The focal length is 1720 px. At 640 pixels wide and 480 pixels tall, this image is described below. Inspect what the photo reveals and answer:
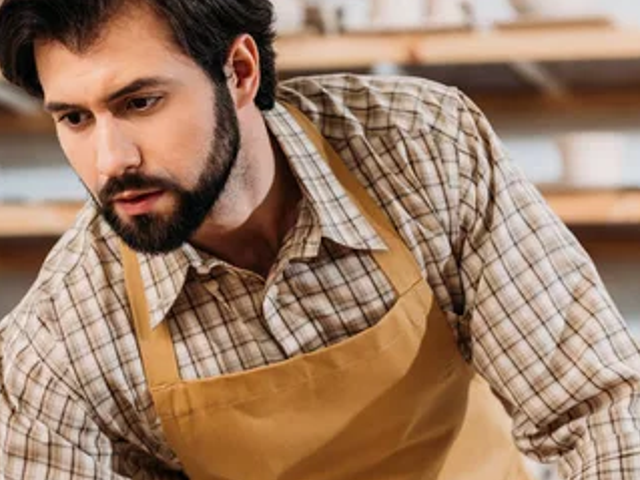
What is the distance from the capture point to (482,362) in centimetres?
186

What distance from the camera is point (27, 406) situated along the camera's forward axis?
1830 millimetres

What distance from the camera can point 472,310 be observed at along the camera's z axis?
6.15 feet

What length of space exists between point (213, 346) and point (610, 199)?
1.70 metres

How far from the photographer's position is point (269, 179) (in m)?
1.94

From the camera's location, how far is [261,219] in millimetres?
1939

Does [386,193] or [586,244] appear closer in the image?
[386,193]

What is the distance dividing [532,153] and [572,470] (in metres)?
2.13

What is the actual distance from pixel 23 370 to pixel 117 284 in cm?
14

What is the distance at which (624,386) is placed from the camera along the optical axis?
173 cm

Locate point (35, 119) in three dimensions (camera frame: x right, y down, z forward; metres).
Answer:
(-0.68, -0.29, 4.09)

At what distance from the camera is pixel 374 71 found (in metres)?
3.70

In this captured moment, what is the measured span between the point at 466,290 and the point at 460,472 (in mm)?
214

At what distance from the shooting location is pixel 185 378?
73.3 inches

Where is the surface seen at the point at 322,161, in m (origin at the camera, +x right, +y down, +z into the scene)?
(0.00, -0.09, 1.94)

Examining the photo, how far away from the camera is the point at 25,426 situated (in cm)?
182

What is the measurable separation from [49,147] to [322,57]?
0.88 meters

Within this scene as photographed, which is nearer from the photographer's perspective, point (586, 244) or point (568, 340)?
point (568, 340)

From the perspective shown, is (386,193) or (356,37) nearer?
(386,193)

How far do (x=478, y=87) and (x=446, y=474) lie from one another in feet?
6.38

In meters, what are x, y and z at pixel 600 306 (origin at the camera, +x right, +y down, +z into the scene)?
(0.29, 0.07, 1.79)
